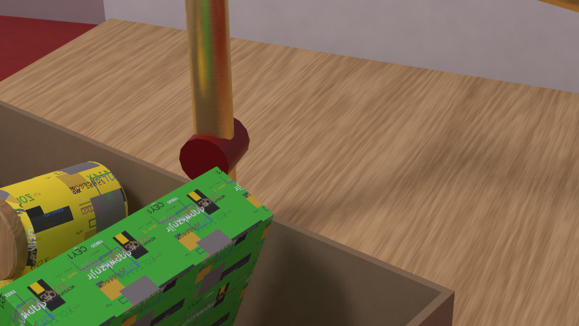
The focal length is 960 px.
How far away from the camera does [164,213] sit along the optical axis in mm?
704

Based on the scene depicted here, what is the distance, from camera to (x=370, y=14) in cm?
152.2

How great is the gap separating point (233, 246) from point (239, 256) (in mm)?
25

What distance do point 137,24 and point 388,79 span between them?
1.619ft

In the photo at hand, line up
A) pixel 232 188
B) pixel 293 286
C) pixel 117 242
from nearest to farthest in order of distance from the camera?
pixel 117 242, pixel 232 188, pixel 293 286

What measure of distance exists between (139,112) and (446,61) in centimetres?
48.3

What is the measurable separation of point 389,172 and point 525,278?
0.866ft

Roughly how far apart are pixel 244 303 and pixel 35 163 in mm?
300

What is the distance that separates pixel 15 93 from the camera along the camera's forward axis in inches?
57.63

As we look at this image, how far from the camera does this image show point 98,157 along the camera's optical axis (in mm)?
951

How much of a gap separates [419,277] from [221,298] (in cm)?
15.6

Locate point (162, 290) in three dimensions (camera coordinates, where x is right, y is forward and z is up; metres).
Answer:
(-0.087, 0.656, -0.087)

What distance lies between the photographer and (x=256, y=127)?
53.18 inches

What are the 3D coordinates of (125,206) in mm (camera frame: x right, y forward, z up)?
(-154, 903, -40)

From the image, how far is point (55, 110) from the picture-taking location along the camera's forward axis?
141.0 centimetres

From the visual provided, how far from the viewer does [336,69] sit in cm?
152.5

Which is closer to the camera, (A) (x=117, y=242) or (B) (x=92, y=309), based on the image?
(B) (x=92, y=309)

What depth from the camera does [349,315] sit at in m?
0.805

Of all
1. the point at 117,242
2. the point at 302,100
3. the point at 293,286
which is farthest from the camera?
the point at 302,100

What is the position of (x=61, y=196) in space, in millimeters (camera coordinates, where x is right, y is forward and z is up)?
(-203, 856, -30)

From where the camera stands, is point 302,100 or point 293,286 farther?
point 302,100

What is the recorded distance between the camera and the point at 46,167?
102.0cm
